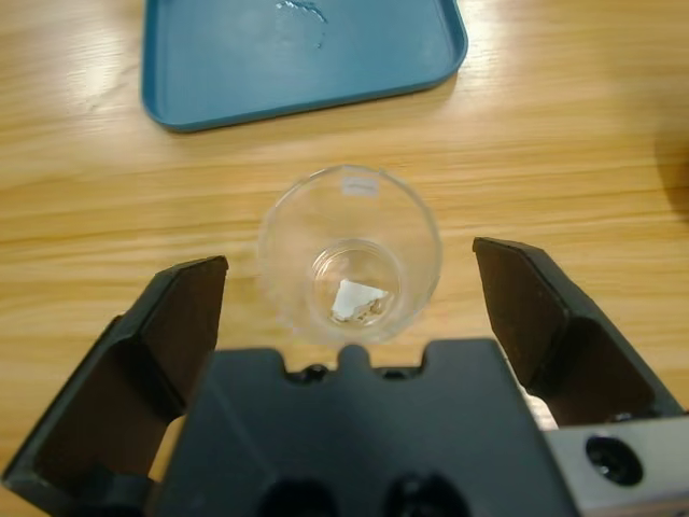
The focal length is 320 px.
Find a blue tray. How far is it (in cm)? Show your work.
Pixel: (228, 61)
Opposite edges: (143, 65), (459, 65)
Size in pixels = 459 − 143 = 316 px
True size ≈ 23.7 cm
Distance from the camera = focal length × true size ÷ size in pixels = 320 × 23.7 ÷ 316 = 24.0 cm
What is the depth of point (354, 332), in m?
0.19
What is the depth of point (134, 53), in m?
0.26
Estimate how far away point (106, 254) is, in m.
0.22
